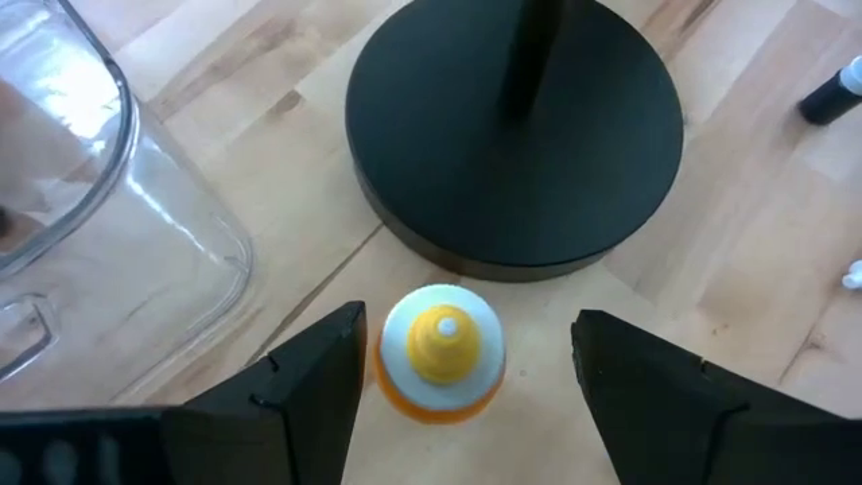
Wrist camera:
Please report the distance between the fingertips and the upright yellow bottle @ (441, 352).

1.1 inches.

